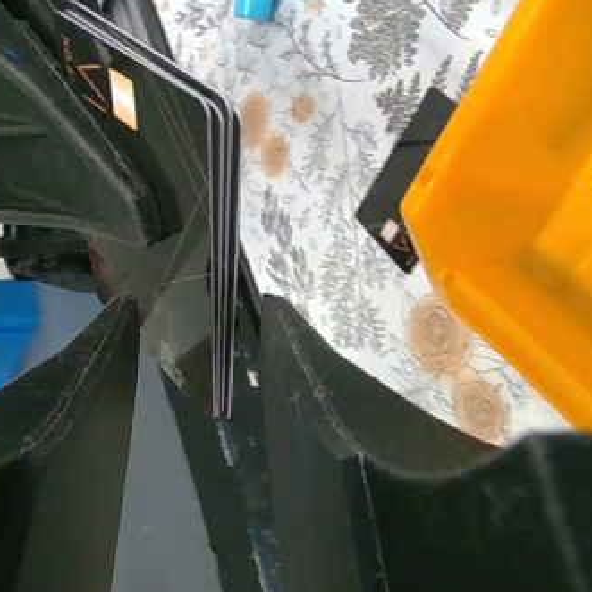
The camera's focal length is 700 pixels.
gap fingertips the yellow bin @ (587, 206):
20.9cm
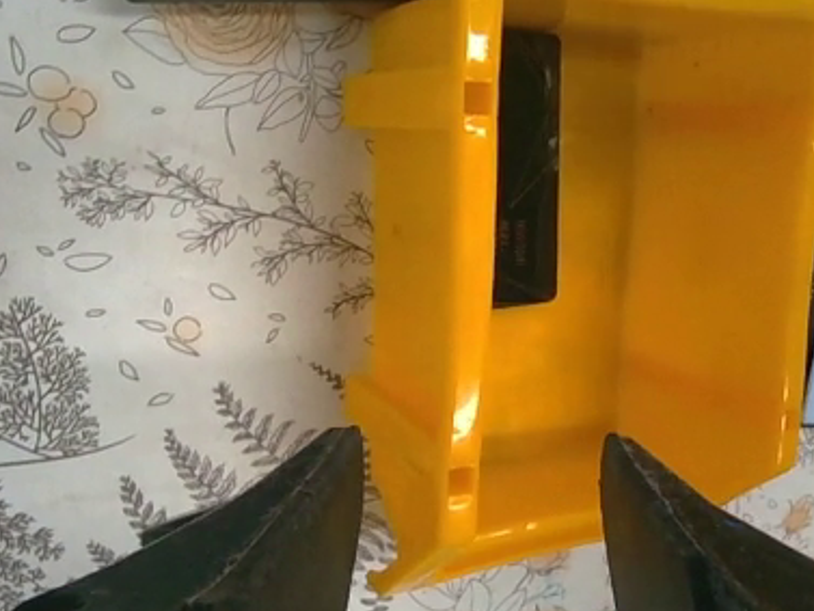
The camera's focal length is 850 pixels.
gap fingertips the yellow bin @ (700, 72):
16.9cm
